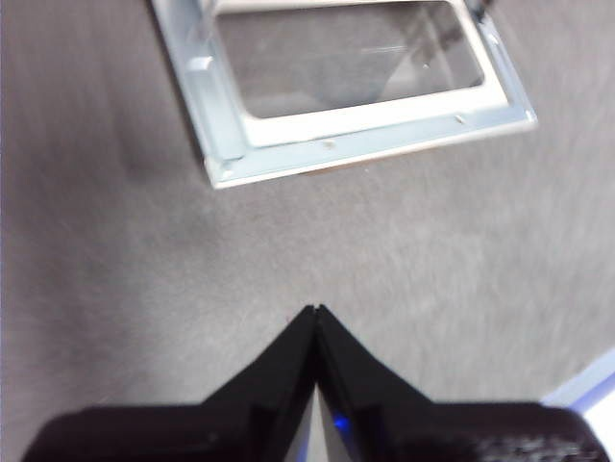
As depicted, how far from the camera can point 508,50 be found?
45.9 cm

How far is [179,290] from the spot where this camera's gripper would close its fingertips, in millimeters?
186

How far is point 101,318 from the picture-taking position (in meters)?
0.27

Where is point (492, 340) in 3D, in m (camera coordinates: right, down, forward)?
(0.148, 0.091, 0.365)

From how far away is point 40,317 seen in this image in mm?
255

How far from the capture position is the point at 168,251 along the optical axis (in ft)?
0.95

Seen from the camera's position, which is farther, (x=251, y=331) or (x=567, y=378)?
(x=567, y=378)

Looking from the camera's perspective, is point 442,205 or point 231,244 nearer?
point 231,244

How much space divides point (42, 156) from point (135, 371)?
14.7cm

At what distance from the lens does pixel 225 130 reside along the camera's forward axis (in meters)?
0.28

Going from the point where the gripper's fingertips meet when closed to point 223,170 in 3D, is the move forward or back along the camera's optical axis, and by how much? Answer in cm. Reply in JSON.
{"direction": "forward", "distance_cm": 14.7}

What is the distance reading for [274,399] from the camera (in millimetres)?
80

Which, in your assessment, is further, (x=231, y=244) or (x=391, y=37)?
(x=391, y=37)

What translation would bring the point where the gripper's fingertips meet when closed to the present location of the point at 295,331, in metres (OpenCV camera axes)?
(-0.006, -0.004, -0.012)

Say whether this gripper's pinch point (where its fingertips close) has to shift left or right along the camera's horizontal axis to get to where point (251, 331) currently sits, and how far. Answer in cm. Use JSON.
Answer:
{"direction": "left", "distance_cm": 4.4}

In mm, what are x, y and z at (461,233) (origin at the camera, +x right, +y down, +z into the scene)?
(128, 2, 382)

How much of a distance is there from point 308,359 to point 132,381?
0.20 m

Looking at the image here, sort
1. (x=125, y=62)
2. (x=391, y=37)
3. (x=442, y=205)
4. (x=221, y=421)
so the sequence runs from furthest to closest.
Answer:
(x=391, y=37), (x=442, y=205), (x=125, y=62), (x=221, y=421)

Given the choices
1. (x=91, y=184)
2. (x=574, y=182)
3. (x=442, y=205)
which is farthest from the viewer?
(x=574, y=182)

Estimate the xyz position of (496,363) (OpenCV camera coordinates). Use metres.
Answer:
(0.149, 0.108, 0.361)

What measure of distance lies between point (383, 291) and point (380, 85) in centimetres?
18.4

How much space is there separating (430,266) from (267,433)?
312 mm

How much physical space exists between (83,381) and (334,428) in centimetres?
21.6

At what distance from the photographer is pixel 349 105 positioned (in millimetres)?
372

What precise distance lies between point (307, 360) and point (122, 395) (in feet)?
0.67

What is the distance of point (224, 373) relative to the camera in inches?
11.14

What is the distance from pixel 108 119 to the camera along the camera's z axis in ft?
0.98
